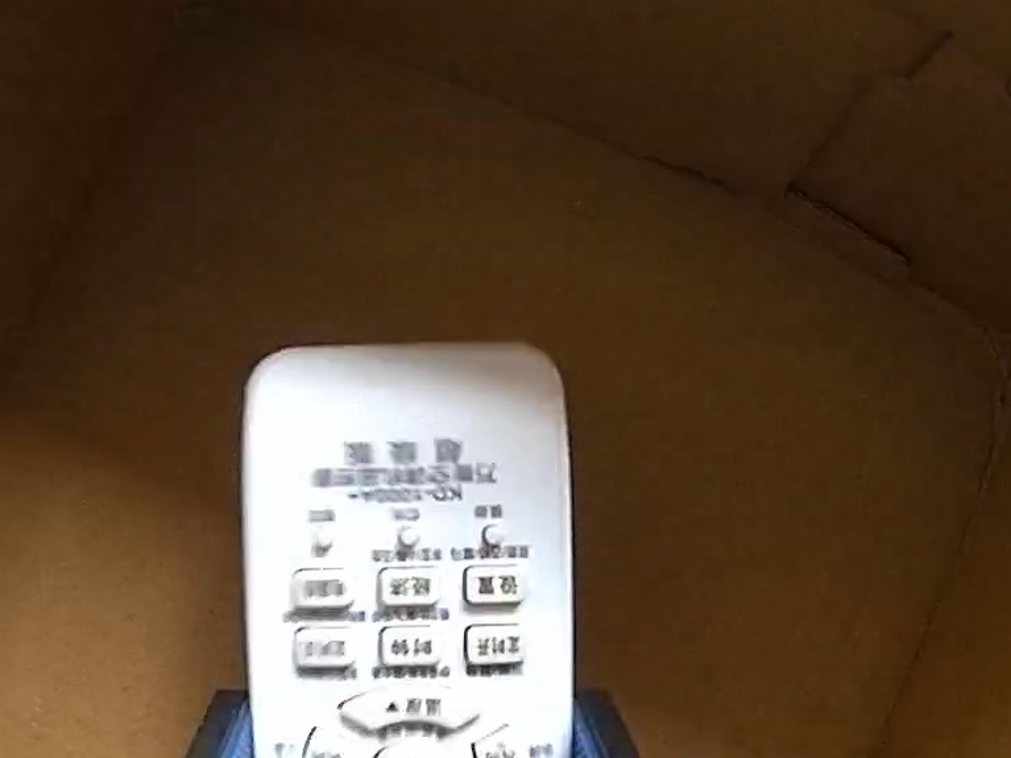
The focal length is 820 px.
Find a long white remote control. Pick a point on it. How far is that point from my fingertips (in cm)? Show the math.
Where the fingertips would meet: at (420, 725), depth: about 12.9 cm
Long white remote control: at (410, 566), depth: about 11.1 cm
Forward = object depth - fingertip depth = 11.1 - 12.9 = -1.8 cm
Right of the fingertips: about -0.2 cm
Down from the fingertips: about -2.8 cm
Distance = sqrt(forward^2 + right^2 + down^2) = sqrt((-1.8)^2 + (-0.2)^2 + (-2.8)^2) = 3.3 cm
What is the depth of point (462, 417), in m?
0.11
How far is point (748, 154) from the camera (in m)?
0.14
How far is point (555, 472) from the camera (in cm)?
11.2
